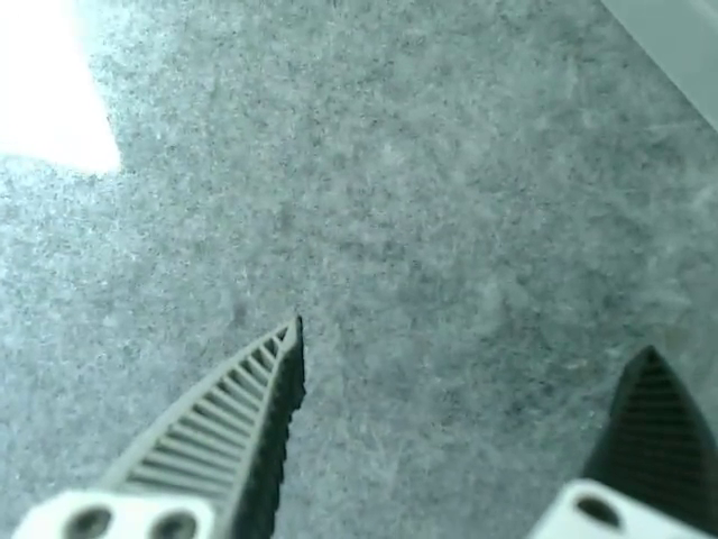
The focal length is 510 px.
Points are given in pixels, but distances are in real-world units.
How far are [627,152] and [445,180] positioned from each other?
53mm

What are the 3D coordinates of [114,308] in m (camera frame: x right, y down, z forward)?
(-0.074, 0.014, 0.162)

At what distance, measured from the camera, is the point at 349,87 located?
0.155 meters

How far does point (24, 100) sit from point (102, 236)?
0.160ft

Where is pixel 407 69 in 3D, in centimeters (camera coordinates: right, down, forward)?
(1.7, -5.9, 15.4)

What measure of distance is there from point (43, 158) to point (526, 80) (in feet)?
0.492

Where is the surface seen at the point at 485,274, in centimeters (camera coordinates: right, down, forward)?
(4.1, 0.3, 15.6)

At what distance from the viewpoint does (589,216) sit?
0.153 metres

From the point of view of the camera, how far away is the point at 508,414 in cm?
15.8

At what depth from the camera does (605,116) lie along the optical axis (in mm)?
151

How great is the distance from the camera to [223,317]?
160 mm

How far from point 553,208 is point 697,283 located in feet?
0.157

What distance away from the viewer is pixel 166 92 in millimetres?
158

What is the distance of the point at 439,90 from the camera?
0.504 ft

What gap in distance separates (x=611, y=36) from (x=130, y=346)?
0.173 m

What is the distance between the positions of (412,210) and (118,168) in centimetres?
9.2

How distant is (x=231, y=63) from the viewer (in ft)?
0.514

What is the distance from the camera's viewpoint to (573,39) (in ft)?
0.493
